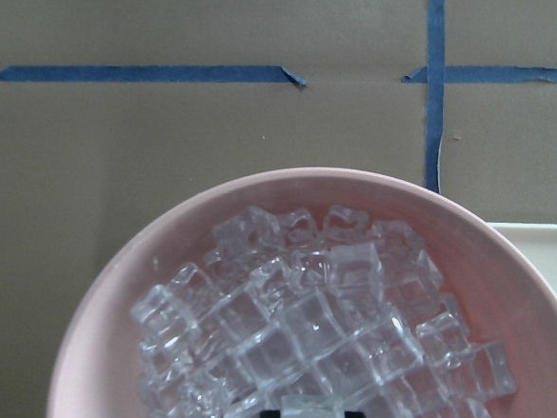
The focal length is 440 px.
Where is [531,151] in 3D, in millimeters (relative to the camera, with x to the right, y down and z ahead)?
(148, -33, 258)

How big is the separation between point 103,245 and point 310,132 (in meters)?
0.14

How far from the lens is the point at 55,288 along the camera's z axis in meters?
0.27

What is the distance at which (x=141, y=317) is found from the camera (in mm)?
201

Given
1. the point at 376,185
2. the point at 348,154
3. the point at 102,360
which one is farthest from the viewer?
the point at 348,154

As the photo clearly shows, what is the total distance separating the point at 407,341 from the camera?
0.642 ft

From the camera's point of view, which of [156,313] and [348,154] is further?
[348,154]

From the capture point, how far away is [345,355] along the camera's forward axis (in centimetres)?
19.6

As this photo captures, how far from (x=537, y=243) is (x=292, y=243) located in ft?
0.50

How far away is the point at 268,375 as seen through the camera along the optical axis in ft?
0.66

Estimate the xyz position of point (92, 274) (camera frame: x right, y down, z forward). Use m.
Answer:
(-0.114, 0.040, 0.270)

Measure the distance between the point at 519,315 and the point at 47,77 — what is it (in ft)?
0.94

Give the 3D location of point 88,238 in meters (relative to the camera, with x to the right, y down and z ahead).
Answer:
(-0.117, 0.018, 0.270)

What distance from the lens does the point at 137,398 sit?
0.688 feet

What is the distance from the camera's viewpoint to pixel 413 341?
196 millimetres

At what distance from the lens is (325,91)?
0.26 m

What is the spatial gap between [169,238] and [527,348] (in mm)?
154

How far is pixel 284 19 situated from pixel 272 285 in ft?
0.53

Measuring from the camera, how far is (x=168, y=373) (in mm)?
208

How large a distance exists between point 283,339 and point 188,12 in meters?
0.20

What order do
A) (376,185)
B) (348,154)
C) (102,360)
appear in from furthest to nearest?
(348,154)
(102,360)
(376,185)

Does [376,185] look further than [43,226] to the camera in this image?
No

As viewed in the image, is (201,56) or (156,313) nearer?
(156,313)
